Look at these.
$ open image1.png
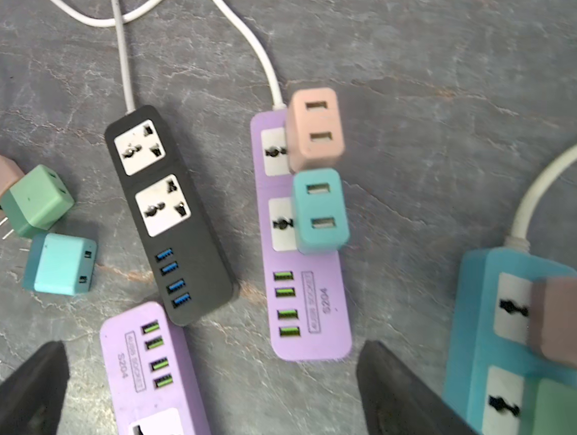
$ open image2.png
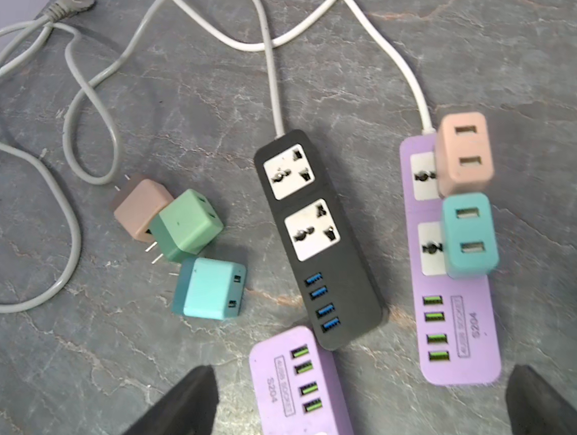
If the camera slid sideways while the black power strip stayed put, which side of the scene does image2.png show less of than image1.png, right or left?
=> right
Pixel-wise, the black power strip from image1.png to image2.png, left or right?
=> right
